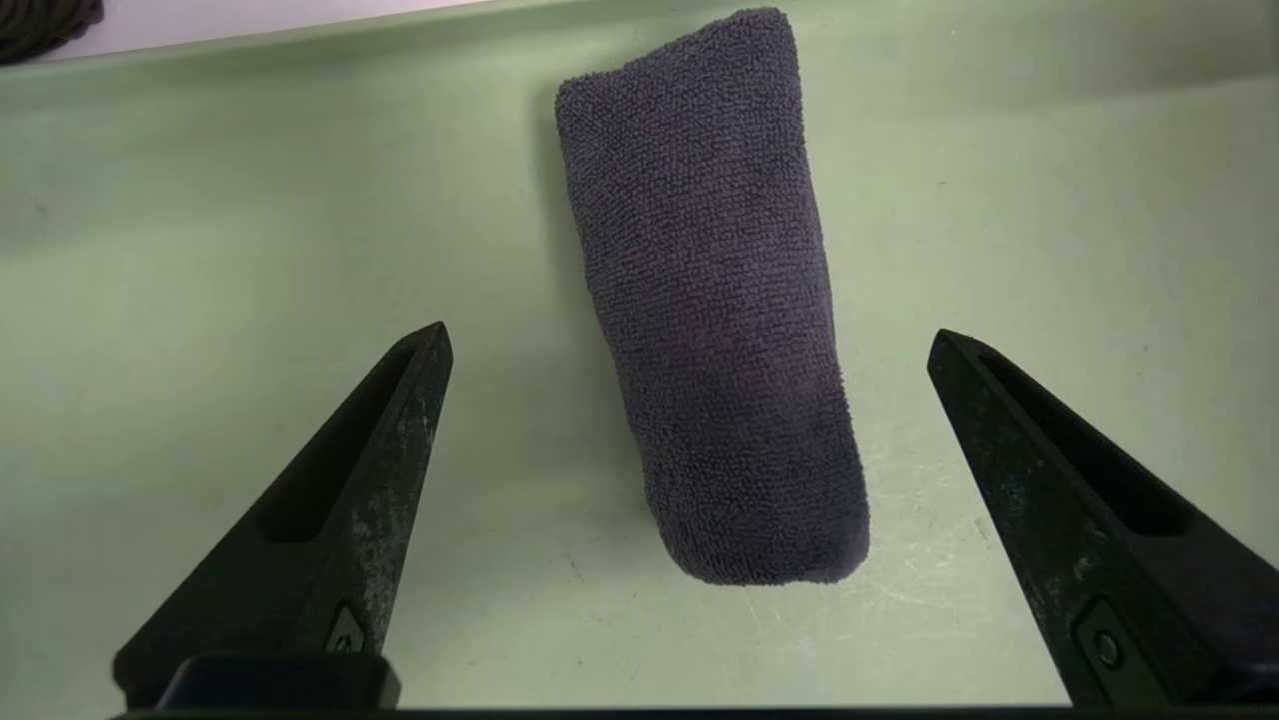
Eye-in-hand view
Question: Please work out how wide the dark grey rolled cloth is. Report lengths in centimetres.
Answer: 5.0 cm.

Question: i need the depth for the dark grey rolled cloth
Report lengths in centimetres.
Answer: 12.7 cm.

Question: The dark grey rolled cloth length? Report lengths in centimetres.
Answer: 11.5 cm.

